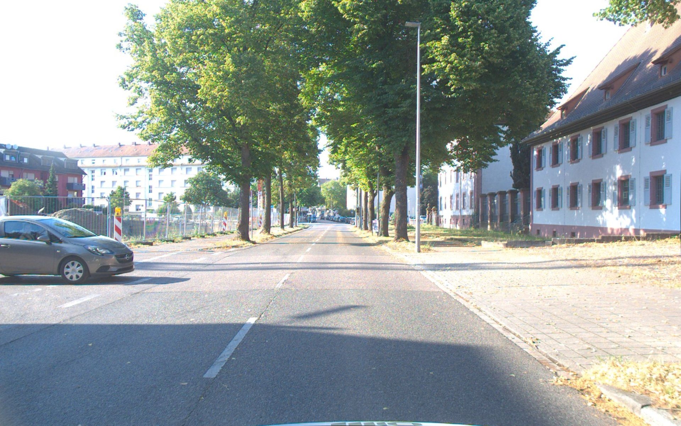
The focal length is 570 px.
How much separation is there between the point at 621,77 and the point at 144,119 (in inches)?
1088

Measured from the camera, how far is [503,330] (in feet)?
23.7

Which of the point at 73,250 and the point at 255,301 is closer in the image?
the point at 255,301

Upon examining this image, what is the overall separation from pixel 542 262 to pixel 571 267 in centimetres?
152

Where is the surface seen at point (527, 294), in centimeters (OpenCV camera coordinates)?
(325, 145, 1027)

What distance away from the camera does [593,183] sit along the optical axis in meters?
34.6

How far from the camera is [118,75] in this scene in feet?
92.4

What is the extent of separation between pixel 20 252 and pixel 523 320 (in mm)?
10874

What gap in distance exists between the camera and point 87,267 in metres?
12.8

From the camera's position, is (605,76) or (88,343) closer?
(88,343)

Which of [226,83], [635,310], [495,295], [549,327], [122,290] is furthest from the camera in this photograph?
[226,83]

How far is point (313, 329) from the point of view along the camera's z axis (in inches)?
281

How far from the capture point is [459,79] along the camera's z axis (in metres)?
22.4

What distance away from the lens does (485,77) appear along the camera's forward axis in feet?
78.3

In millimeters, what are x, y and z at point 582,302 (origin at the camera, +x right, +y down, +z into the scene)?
(3786, 1423, 9167)

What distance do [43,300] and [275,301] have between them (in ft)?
14.2

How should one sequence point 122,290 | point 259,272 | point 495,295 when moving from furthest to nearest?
point 259,272
point 122,290
point 495,295

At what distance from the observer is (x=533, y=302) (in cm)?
921

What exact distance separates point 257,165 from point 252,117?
4021 mm

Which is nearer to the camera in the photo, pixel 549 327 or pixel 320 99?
pixel 549 327

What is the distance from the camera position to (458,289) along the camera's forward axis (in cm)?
1116

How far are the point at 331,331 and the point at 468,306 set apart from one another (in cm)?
297

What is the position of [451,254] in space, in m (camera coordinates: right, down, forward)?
(3.66, 1.46, 19.82)
